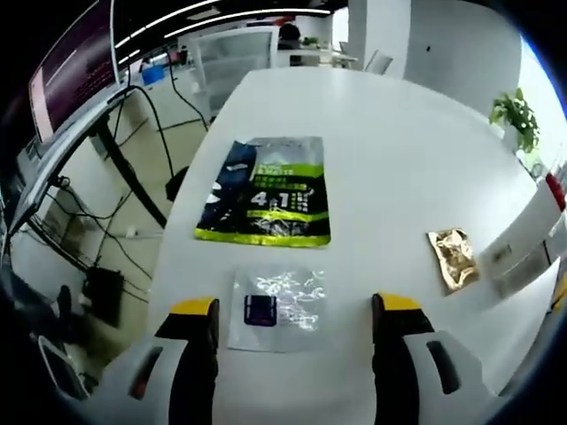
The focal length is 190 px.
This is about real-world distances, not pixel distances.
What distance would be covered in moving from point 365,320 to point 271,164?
0.579 feet

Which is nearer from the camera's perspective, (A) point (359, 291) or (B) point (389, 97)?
(A) point (359, 291)

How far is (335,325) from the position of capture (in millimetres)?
107

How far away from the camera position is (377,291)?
11.8 cm

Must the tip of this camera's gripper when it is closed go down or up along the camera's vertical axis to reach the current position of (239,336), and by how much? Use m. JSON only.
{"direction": "down", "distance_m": 0.033}

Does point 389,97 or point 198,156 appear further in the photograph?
point 389,97

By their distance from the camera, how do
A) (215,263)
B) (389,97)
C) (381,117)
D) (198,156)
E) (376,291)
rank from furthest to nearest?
(389,97) → (381,117) → (198,156) → (215,263) → (376,291)

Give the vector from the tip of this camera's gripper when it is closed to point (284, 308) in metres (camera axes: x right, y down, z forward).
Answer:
(0.001, 0.015, -0.007)

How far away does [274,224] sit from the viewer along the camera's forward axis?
15.8 centimetres

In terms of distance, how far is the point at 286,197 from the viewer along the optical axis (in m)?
0.175

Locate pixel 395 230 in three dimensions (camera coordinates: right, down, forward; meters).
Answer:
(0.098, 0.016, 0.149)

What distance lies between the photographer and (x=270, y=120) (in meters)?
0.285

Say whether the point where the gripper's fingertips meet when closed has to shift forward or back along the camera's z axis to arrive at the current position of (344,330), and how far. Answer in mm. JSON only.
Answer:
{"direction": "back", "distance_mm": 20}

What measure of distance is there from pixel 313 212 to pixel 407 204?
4.08 inches

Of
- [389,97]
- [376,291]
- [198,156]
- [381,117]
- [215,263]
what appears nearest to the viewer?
[376,291]

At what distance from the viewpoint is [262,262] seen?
139 mm

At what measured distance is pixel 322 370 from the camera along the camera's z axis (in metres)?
0.088

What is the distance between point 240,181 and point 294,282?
4.54 inches

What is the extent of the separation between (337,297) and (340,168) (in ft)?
0.457

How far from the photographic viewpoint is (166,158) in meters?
1.599

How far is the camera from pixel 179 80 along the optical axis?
1.555 metres

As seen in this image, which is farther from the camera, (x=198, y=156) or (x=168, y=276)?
(x=198, y=156)

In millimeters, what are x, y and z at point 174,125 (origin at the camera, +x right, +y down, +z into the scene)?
(-1551, -1200, 2046)

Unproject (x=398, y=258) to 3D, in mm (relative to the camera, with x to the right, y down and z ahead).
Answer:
(92, 38, 133)

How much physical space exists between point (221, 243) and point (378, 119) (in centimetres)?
34.0

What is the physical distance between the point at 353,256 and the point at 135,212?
5.457 feet

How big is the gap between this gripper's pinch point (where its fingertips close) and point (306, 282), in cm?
1.7
